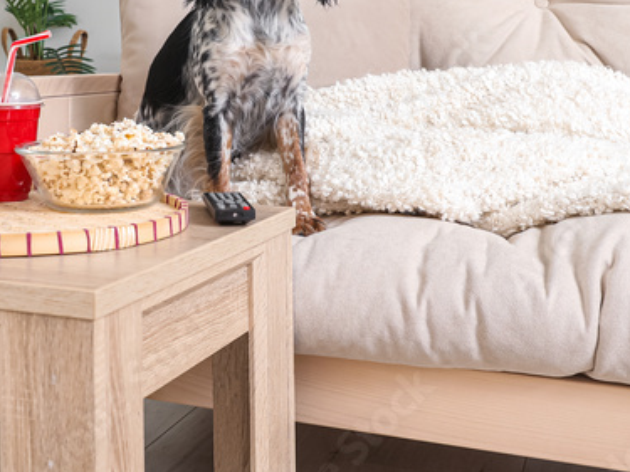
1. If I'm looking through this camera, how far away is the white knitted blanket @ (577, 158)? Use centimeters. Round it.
Roughly 188 centimeters.
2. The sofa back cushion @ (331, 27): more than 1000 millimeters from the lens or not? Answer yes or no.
Yes
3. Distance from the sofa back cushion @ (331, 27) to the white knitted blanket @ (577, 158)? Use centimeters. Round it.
Approximately 53 centimeters.
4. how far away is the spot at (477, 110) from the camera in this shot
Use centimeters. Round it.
208 centimeters, roughly.
